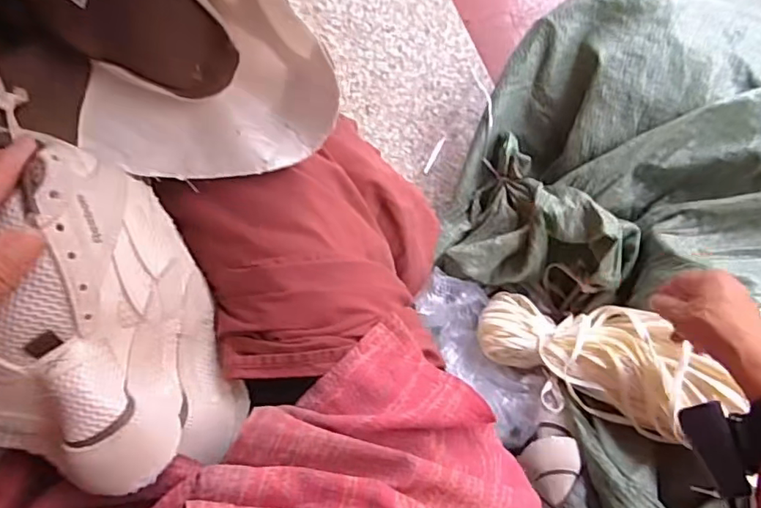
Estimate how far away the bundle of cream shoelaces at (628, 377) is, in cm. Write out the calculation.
Edge pixels: (498, 292), (728, 412)
Actual size ~ 30.6 cm
Apparent size = sqrt((728 - 498)**2 + (412 - 292)**2) = 259 px
Focal length ~ 540 px
Depth = focal length * actual size / apparent size = 540 * 30.6 / 259 = 63.8 cm
